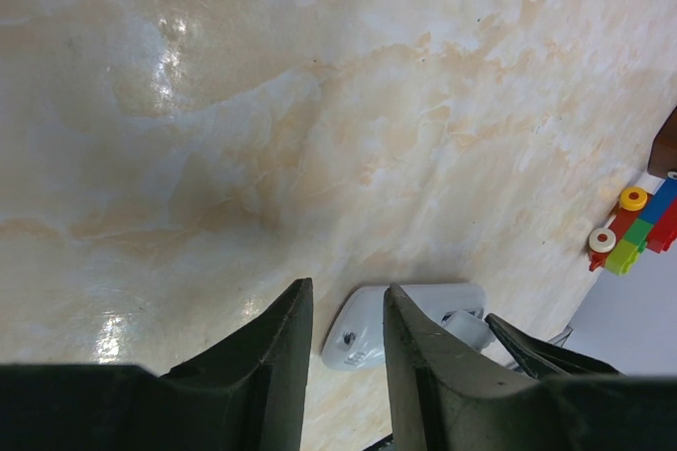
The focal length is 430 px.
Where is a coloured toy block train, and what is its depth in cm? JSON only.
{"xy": [651, 217], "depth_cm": 49.8}
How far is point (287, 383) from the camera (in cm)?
9.2
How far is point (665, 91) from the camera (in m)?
0.41
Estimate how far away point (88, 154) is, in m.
0.10
